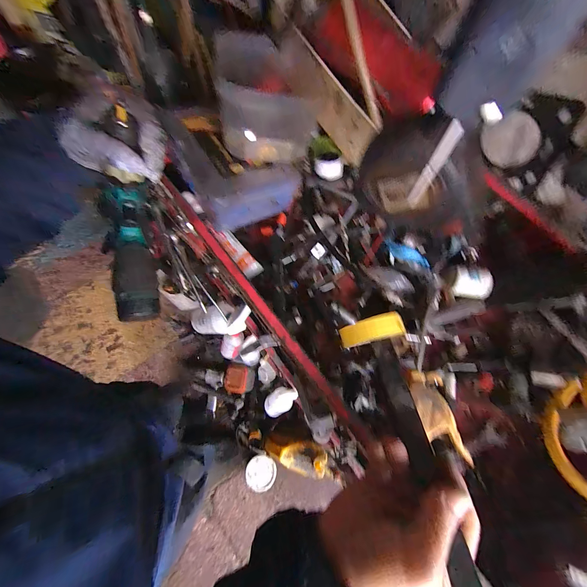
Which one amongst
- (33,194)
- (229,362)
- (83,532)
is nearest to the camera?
(83,532)

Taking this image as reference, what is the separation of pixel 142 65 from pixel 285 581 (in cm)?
65.4

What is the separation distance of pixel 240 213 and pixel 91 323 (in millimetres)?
1462

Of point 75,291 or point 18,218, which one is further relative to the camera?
point 75,291

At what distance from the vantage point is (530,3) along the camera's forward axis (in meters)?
0.085

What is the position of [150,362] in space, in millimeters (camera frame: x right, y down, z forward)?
(-702, 339, 1322)

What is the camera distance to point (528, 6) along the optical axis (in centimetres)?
8.5

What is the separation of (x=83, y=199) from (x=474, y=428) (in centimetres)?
53.5

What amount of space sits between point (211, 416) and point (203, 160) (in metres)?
1.189

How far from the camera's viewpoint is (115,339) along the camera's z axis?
1.366 m

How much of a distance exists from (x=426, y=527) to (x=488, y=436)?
0.181m

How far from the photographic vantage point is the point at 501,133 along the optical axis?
12.43 inches

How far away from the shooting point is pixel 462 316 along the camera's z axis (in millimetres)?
326

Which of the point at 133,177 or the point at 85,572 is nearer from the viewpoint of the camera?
the point at 85,572

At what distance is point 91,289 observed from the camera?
4.721 feet

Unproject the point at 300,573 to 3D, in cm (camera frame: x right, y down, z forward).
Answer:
(0.5, 19.9, 19.1)

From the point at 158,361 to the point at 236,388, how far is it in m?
0.423

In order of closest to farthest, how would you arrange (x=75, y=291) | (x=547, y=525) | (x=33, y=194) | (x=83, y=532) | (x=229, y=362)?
1. (x=83, y=532)
2. (x=547, y=525)
3. (x=33, y=194)
4. (x=229, y=362)
5. (x=75, y=291)

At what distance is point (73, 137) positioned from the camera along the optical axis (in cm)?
26.3

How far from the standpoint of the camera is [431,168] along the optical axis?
132 mm

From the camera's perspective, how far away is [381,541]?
0.182 meters

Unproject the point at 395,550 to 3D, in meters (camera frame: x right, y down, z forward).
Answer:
(0.066, 0.167, 0.175)

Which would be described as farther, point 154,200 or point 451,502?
point 154,200
